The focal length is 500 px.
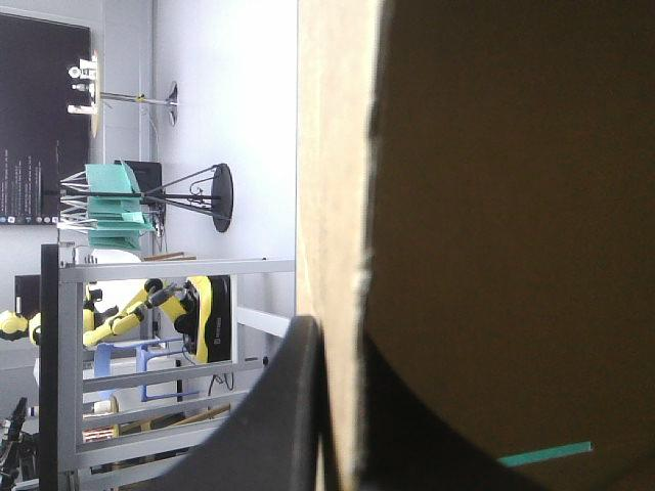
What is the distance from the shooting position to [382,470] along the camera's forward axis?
0.201ft

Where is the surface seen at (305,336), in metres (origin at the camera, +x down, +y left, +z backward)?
(0.024, 0.004, -0.103)

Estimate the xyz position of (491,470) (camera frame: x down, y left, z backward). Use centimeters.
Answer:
(3.0, -2.0, -6.1)

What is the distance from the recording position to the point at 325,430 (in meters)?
0.089

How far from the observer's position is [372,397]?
81 millimetres

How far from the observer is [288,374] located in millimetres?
88

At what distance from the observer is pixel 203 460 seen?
64 mm

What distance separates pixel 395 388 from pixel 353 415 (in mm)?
11

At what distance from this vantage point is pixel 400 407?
0.256 ft

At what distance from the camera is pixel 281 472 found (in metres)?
0.061

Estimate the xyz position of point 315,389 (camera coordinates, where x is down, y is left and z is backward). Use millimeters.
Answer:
(29, 1, -88)

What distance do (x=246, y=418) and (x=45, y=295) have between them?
4.332 feet

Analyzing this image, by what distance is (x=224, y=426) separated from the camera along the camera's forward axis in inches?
2.92

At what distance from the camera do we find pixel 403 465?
2.45 inches

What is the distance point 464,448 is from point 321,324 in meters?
0.043
